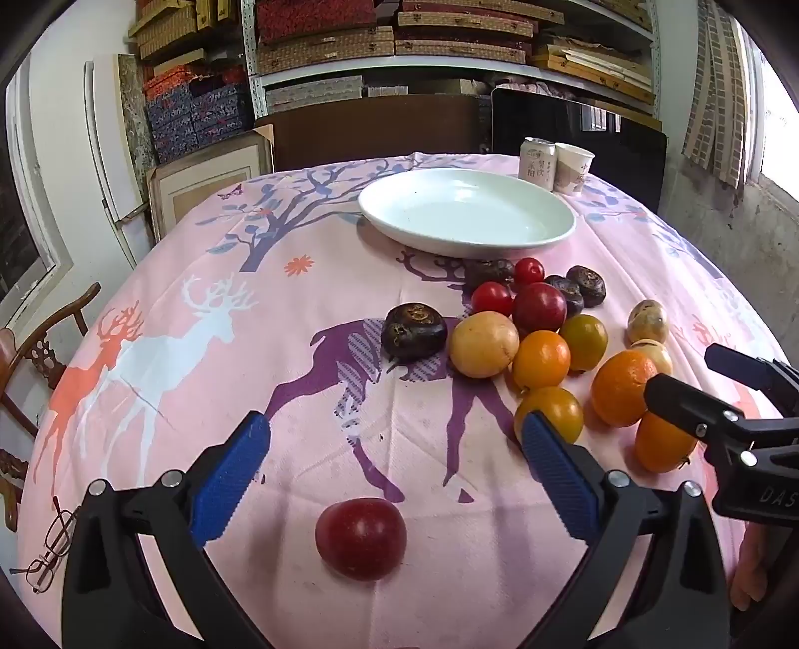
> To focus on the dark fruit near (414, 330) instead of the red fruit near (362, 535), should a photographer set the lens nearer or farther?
farther
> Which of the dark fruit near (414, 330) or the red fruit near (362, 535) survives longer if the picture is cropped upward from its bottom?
the dark fruit
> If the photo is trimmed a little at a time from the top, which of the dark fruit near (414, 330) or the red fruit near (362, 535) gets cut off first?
the dark fruit
